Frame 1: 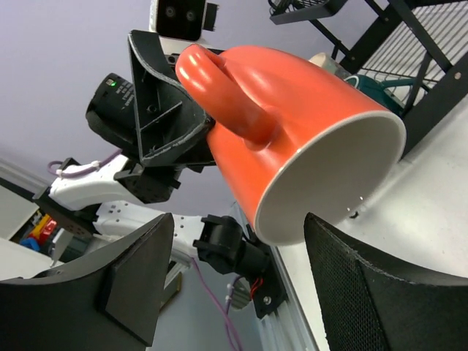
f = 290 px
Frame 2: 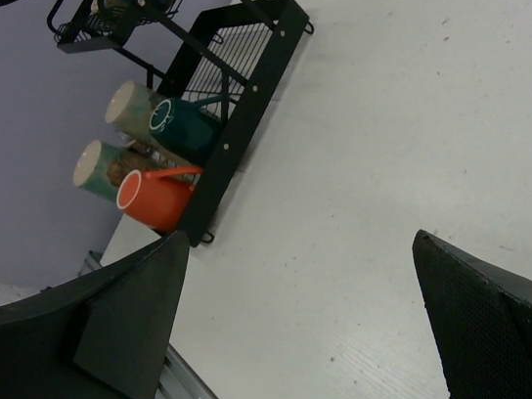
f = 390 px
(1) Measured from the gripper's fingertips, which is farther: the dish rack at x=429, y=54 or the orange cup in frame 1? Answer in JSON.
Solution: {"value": "dish rack"}
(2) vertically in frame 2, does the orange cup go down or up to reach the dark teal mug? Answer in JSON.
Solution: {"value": "up"}
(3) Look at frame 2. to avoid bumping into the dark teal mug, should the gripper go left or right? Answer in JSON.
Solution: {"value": "right"}
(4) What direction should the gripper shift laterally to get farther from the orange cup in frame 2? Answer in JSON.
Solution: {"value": "right"}
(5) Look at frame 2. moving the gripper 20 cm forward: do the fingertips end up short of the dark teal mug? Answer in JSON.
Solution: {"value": true}
